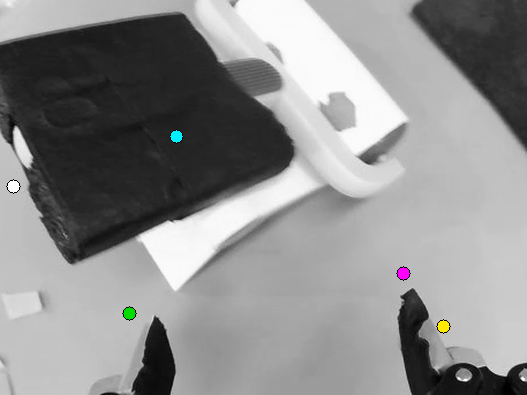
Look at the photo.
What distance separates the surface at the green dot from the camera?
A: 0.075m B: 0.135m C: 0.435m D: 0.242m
D

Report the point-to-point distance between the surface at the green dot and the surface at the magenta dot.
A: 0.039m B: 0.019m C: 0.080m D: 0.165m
D

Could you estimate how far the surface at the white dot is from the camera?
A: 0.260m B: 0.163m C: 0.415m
A

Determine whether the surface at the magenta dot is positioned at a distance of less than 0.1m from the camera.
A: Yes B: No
B

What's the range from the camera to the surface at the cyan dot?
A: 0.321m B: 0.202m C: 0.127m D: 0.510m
C

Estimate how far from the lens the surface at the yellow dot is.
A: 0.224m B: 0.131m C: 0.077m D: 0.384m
A

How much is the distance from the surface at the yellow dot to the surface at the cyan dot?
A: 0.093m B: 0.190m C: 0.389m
B

